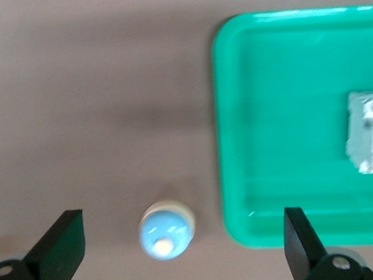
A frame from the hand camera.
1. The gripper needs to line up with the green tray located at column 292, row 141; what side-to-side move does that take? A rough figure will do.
Right by 0.11 m.
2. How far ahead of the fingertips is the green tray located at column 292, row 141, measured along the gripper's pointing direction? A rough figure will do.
0.22 m.
